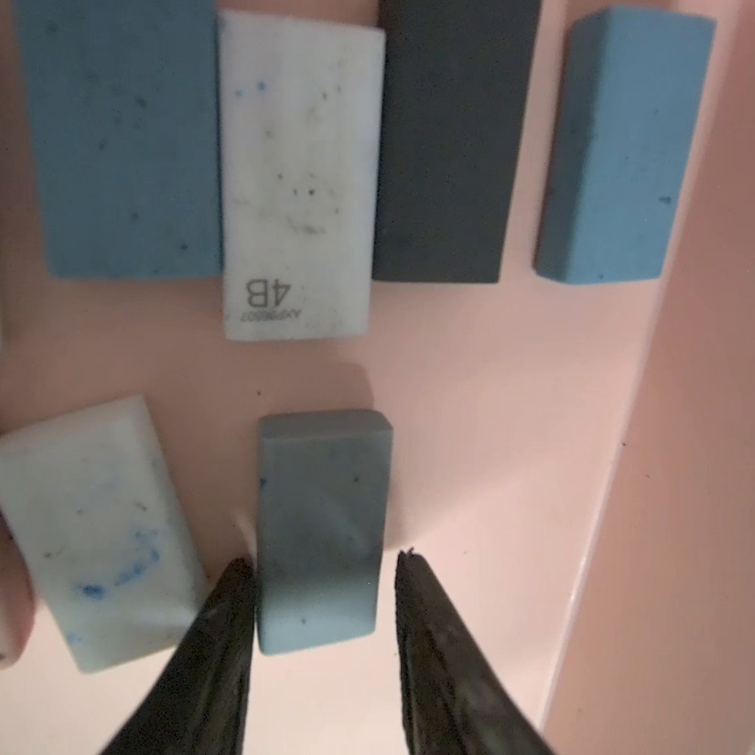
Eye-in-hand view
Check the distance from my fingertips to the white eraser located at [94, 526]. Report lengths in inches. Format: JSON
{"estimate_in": 1.9}
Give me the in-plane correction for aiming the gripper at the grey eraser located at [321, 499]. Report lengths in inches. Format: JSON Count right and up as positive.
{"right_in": 0.0, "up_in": 1.1}
